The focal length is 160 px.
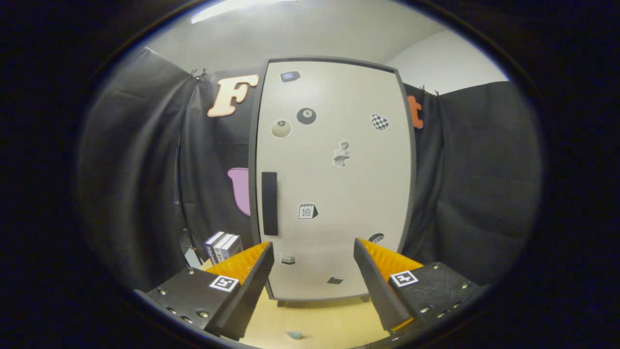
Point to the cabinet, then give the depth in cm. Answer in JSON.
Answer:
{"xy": [334, 179], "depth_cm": 29.8}

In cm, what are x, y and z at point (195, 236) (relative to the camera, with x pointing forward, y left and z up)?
(67.5, 68.2, -37.1)

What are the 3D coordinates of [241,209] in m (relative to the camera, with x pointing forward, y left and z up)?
(0.727, 0.360, -0.165)

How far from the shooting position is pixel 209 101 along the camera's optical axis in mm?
647

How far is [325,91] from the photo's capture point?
28.4 centimetres

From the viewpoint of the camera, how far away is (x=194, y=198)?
0.680m

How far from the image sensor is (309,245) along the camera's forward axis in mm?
310

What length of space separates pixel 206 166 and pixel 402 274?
88.7 cm

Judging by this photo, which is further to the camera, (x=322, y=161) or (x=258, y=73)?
(x=258, y=73)

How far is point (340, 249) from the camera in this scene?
0.318 metres

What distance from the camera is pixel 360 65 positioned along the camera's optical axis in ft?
0.948

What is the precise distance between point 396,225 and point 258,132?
0.375 metres

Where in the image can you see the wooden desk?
[319, 322]

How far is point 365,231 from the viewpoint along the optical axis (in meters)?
0.316

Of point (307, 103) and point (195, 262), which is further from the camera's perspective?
point (195, 262)

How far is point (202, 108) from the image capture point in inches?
25.51

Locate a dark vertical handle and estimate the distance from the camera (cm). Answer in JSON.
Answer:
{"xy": [269, 203], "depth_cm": 27.2}

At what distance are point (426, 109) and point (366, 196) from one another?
3.358 ft

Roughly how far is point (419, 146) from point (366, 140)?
783 millimetres

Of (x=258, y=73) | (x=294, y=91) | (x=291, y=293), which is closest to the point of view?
(x=294, y=91)
